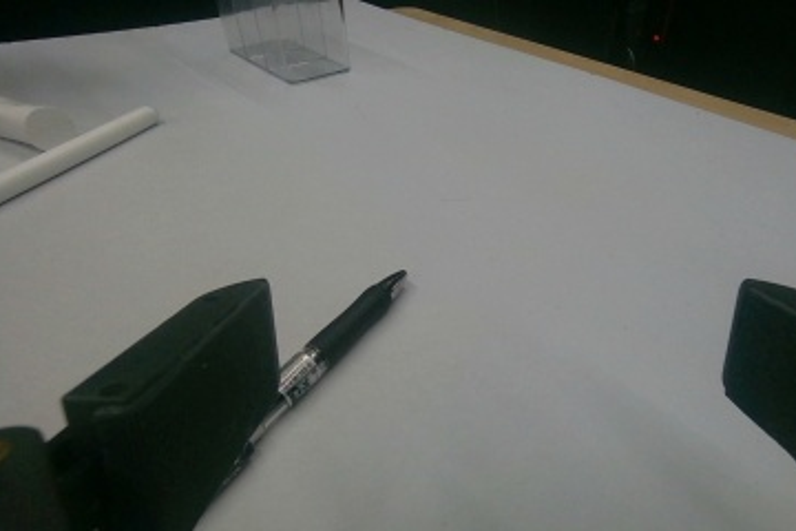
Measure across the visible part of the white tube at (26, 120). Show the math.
True size ≈ 2.4 cm
Edges: (22, 143), (30, 104)
Size in pixels = √((30 - 22)² + (143 - 104)²) = 40 px
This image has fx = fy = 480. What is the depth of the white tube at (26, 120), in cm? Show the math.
Distance = focal length · true size / size in pixels = 480 · 2.4 / 40 = 28.8 cm
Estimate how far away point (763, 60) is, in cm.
150.4
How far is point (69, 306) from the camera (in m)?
0.194
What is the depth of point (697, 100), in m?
0.424
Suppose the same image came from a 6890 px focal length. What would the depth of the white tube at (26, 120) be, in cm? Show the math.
Distance = focal length · true size / size in pixels = 6890 · 2.4 / 40 = 413.4 cm
